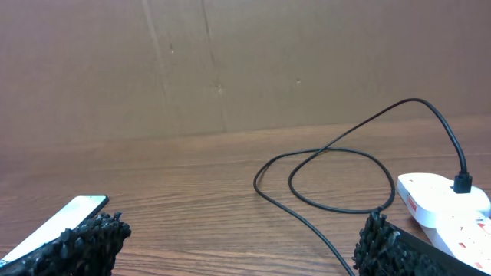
forward gap from fingertips along the gripper's axis to the plug	15.4 cm
